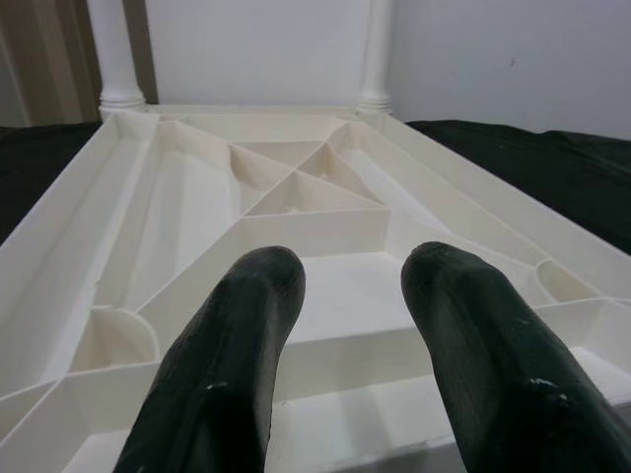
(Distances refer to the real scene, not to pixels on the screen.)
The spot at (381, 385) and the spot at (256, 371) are four inches apart.
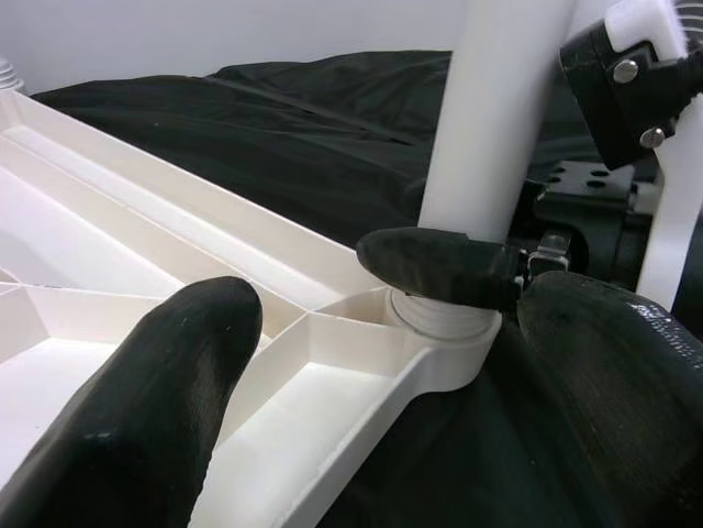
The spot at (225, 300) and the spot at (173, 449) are one inch apart.
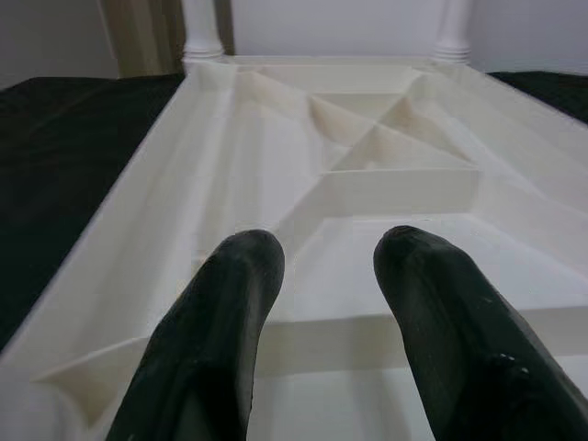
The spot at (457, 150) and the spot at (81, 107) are fourteen inches apart.
